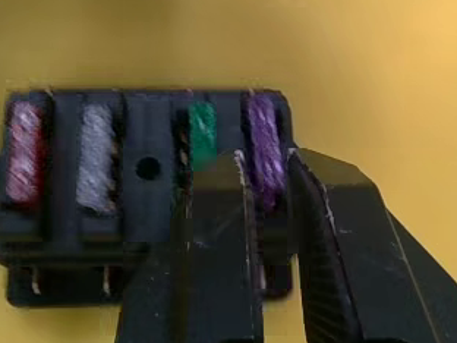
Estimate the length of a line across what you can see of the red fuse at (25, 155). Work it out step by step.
Actual span ≈ 2.2 cm
Endpoints: (23, 207), (28, 101)
Apparent span = √((28 - 23)² + (207 - 101)²) = 106 px
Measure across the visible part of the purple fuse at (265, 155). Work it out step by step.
Actual span ≈ 2.6 cm
Endpoints: (258, 95), (272, 208)
Apparent span = √((272 - 258)² + (208 - 95)²) = 114 px
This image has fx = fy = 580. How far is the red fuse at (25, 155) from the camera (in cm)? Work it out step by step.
Distance from the camera = focal length × actual span / apparent span = 580 × 2.2 / 106 = 12.0 cm
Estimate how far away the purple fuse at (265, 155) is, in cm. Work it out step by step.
Distance from the camera = focal length × actual span / apparent span = 580 × 2.6 / 114 = 13.2 cm
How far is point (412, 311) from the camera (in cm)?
6.3
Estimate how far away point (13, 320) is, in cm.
12.4
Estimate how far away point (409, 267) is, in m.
0.068
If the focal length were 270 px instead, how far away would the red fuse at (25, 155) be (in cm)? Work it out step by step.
Distance from the camera = focal length × actual span / apparent span = 270 × 2.2 / 106 = 5.6 cm
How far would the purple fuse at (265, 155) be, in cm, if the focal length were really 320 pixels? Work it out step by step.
Distance from the camera = focal length × actual span / apparent span = 320 × 2.6 / 114 = 7.3 cm
